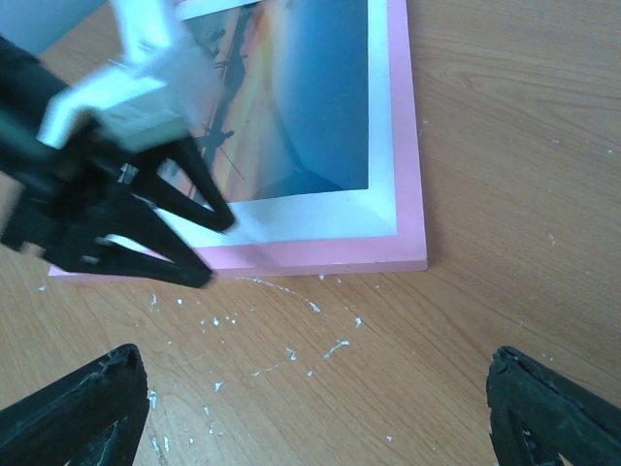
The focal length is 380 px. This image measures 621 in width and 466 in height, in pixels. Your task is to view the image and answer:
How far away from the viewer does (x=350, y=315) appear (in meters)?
0.273

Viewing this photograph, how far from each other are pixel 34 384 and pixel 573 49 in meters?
0.547

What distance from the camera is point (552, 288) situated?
245mm

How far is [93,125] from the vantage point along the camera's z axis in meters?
0.178

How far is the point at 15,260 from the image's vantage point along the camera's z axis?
0.396 m

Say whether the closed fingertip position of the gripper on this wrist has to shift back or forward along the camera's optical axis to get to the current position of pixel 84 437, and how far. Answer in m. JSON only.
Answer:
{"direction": "back", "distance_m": 0.023}

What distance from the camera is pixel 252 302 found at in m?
0.299

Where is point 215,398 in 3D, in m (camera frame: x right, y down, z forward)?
(-0.068, 0.120, 0.271)

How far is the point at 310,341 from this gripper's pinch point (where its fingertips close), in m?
0.183

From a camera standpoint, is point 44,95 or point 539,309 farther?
point 539,309

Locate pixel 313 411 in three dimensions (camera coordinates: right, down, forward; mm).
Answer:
(2, 119, 250)

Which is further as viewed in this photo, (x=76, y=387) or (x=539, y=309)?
(x=539, y=309)

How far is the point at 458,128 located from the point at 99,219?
0.281 m

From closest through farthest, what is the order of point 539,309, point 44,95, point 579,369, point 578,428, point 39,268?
point 578,428 → point 44,95 → point 579,369 → point 539,309 → point 39,268

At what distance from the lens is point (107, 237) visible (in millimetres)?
205

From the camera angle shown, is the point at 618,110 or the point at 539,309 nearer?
the point at 539,309

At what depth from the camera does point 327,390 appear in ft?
0.831

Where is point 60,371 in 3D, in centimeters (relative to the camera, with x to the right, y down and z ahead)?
(-21.1, 11.8, 31.7)

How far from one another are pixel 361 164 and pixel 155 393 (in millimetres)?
241

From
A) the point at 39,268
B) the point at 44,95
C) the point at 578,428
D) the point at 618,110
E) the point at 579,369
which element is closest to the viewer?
the point at 578,428

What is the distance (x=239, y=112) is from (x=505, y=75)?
255mm

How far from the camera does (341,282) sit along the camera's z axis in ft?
0.941

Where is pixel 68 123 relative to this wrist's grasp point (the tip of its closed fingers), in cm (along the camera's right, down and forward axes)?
(-11.2, -8.2, 7.6)

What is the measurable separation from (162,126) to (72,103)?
1.64 inches

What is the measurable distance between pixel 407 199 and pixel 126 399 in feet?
0.783

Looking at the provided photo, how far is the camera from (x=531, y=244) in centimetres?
26.2

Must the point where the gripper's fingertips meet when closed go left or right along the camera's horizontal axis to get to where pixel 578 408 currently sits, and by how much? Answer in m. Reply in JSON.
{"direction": "right", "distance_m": 0.044}
